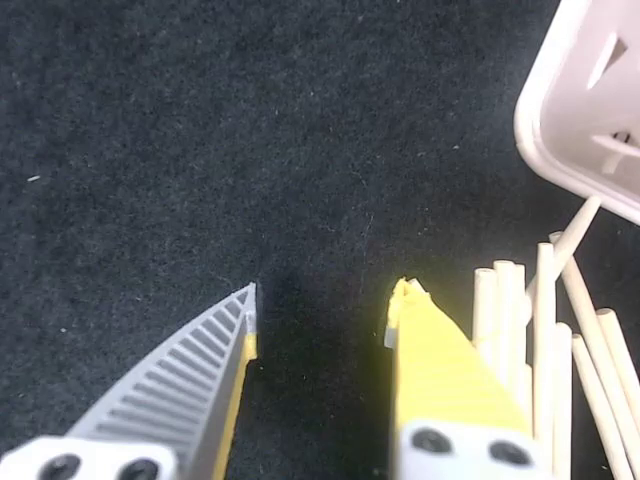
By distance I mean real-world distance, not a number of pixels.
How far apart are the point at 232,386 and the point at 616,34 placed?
133mm

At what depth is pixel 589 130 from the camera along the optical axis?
124 mm

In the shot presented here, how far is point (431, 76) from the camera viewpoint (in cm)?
13.5

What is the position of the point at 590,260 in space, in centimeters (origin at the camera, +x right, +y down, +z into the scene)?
(8.9, 0.8, 14.4)

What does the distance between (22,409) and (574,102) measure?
0.177 metres

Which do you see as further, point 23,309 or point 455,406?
point 23,309

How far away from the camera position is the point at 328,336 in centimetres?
13.7

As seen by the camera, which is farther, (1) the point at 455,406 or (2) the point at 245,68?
(2) the point at 245,68

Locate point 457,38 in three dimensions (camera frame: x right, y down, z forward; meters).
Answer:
(0.044, -0.058, 0.136)

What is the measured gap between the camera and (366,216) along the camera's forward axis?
0.136 metres

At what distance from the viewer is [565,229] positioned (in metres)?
0.141

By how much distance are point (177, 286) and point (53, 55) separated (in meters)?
0.071

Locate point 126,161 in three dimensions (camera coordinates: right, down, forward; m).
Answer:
(-0.051, -0.020, 0.127)

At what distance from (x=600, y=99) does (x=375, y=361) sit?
0.095 meters

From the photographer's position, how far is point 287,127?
13.1cm

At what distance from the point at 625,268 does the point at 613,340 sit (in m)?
0.024

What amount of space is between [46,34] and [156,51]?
2.9 centimetres

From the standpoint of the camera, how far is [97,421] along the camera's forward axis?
8.3 cm

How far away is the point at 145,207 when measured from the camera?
0.421 feet

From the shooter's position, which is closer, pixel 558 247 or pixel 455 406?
pixel 455 406

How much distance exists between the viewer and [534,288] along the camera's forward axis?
0.132 metres
